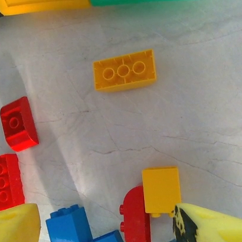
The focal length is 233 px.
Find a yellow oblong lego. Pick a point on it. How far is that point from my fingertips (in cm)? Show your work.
Where the fingertips would meet: pixel (106, 215), depth ≈ 9.3 cm
Yellow oblong lego: pixel (124, 70), depth ≈ 24.2 cm
Forward = object depth - fingertip depth = 24.2 - 9.3 = 14.9 cm
Right of the fingertips ≈ 2.2 cm
Down from the fingertips ≈ -9.5 cm
Distance = √(forward² + right² + down²) = √(14.9² + 2.2² + (-9.5)²) = 17.8 cm
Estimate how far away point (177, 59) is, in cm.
24.1
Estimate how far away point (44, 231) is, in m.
0.273
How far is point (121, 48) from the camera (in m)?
0.263
